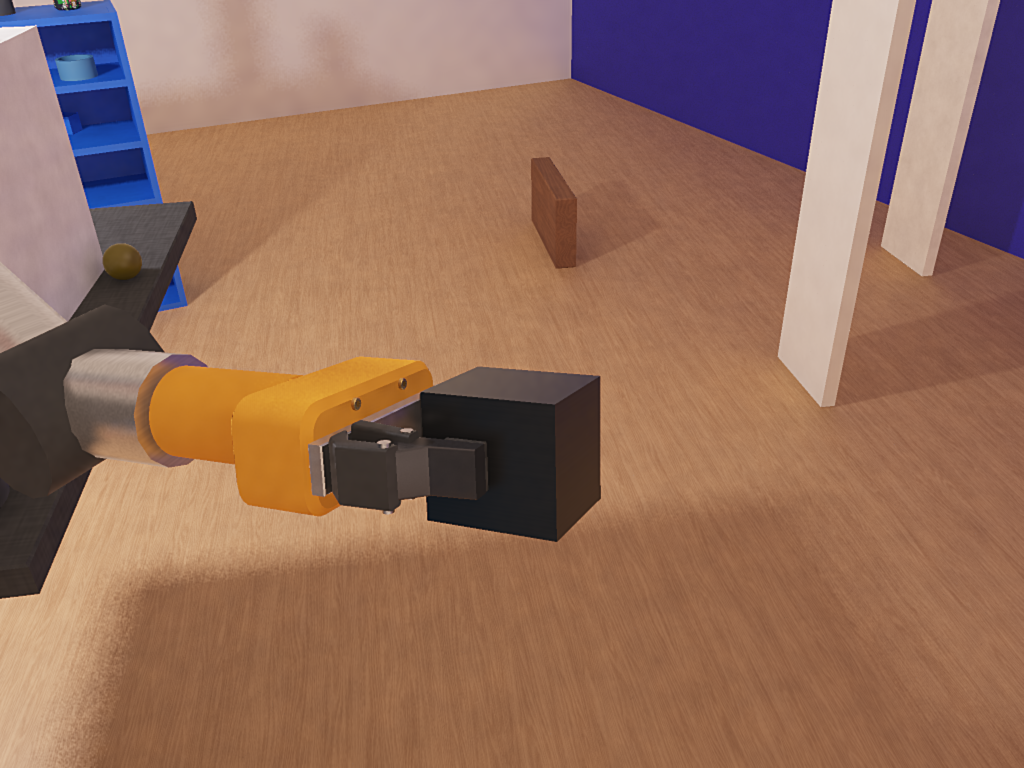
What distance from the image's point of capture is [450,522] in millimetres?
321

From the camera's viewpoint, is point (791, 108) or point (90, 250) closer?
point (90, 250)

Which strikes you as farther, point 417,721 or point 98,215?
point 417,721

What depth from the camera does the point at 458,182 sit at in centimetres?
349.8

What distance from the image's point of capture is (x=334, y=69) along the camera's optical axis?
14.606 feet

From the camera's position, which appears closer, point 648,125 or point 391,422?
point 391,422

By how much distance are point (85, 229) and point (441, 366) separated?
1282 millimetres

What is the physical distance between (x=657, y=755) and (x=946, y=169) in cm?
194.5

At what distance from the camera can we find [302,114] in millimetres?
4476

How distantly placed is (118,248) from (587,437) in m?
0.86

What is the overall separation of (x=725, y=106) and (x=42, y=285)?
347.9 centimetres

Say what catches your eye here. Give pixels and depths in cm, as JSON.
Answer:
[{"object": "block", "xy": [522, 448], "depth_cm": 30.1}]

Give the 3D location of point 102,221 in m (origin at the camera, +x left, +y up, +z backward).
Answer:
(0.565, 0.224, -1.205)

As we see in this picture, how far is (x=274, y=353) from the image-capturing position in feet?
7.64

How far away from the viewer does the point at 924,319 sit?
240.7 centimetres

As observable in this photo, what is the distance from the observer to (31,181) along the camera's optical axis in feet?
2.90

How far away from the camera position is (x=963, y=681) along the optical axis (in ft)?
4.50

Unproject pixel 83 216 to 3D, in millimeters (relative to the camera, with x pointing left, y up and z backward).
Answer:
(496, 194, -1011)
